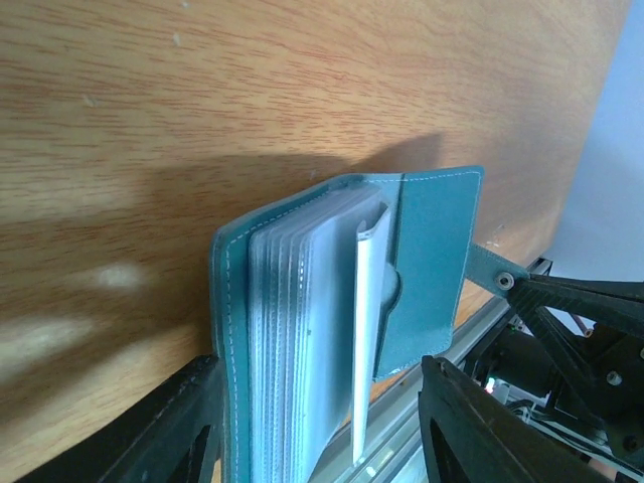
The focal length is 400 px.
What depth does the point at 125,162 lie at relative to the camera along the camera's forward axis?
8.5 cm

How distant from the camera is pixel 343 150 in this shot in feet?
0.47

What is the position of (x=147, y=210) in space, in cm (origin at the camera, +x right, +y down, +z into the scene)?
(-4.0, -0.7, 9.3)

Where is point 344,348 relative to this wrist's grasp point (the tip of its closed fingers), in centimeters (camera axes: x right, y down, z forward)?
(0.8, 0.4, 4.1)

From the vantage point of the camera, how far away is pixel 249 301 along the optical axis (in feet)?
0.33

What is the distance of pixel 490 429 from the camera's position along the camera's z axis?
6.2cm

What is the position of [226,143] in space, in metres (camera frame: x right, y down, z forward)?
(-0.024, -0.025, 0.104)

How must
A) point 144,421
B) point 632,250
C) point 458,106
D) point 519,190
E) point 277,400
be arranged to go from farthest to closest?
point 632,250
point 519,190
point 458,106
point 277,400
point 144,421

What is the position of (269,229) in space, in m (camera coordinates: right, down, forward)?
(-0.012, -0.002, 0.099)

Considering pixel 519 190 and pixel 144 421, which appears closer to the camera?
pixel 144 421

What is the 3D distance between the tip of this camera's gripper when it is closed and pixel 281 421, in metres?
0.03

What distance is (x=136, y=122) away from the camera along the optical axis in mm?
85

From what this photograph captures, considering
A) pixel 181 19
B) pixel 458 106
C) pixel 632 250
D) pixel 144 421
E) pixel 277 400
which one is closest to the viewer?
pixel 144 421

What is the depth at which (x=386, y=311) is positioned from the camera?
17.6 centimetres

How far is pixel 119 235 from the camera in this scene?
0.09 metres

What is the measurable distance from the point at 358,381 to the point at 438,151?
12.7 centimetres

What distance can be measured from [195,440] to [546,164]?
1.503ft

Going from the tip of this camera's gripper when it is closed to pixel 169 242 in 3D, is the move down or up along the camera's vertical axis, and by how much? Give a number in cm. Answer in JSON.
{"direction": "up", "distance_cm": 3.3}

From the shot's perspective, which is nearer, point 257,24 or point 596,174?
point 257,24

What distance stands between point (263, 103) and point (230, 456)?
10.0 cm

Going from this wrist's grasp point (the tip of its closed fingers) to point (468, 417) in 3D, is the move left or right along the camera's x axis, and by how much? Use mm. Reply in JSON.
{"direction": "right", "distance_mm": 26}

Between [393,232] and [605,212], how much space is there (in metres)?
0.63

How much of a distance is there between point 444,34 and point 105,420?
19.2 cm

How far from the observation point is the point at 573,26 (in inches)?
13.41

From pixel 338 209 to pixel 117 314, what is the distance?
0.07 m

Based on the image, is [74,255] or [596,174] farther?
[596,174]

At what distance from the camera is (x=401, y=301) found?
17.9 centimetres
